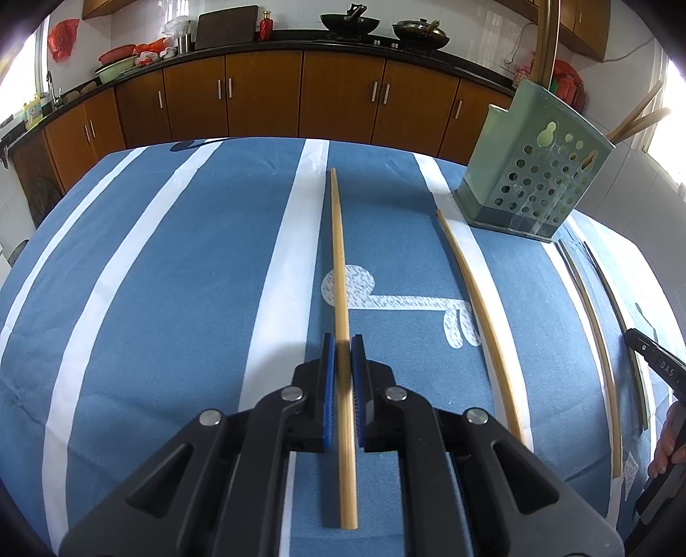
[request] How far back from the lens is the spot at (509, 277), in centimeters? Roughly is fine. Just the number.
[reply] 18
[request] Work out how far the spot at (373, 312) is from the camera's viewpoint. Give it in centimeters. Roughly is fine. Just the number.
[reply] 15
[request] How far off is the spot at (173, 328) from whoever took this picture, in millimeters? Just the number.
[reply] 122
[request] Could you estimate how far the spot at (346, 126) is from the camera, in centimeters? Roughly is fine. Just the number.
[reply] 116
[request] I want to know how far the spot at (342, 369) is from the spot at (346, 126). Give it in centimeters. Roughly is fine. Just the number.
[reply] 133
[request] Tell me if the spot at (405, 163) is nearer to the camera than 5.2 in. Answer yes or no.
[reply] No.
